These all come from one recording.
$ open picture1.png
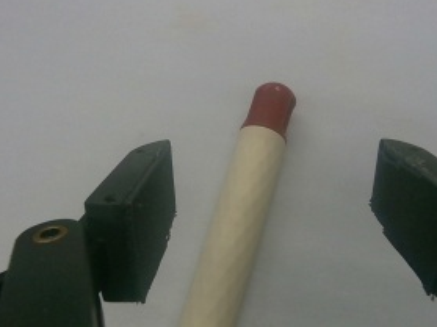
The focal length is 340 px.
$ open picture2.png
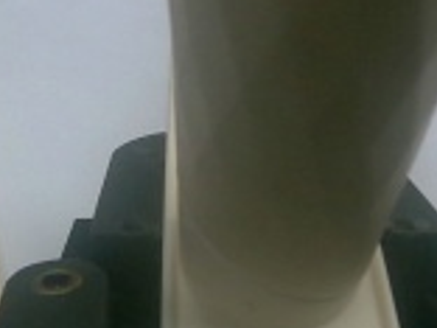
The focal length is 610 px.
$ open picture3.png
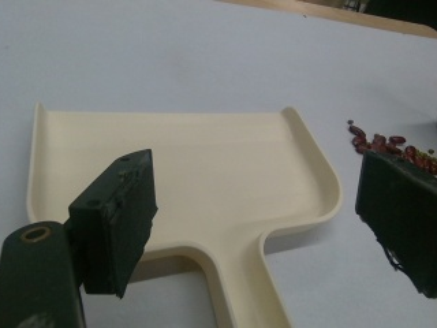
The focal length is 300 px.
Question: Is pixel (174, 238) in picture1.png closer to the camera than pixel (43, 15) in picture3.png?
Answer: yes

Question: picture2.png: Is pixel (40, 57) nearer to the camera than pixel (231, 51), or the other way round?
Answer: pixel (231, 51)

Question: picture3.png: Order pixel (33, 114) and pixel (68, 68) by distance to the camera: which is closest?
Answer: pixel (33, 114)

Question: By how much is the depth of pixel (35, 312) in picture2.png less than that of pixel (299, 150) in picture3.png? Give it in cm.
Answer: 14.8cm

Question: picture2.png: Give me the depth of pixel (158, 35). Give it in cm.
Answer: around 29.1cm

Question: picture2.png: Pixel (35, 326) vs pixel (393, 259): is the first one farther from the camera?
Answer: no

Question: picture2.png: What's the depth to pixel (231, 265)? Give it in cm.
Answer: around 7.4cm

